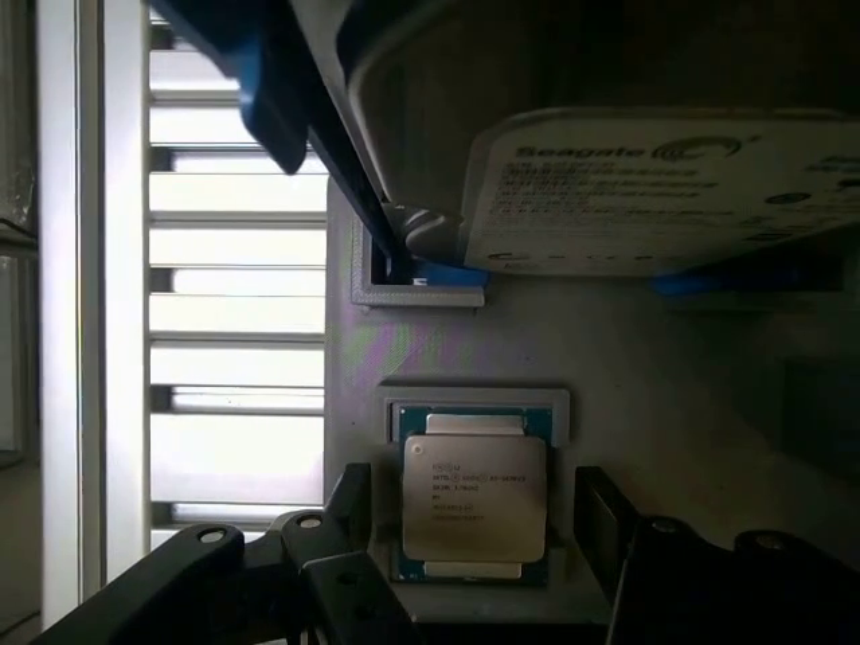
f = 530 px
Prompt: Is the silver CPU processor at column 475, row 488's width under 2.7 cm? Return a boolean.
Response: False

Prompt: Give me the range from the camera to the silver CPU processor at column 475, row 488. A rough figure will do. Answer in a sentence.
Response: Relative to the camera, the silver CPU processor at column 475, row 488 sits at a depth of 15 cm.

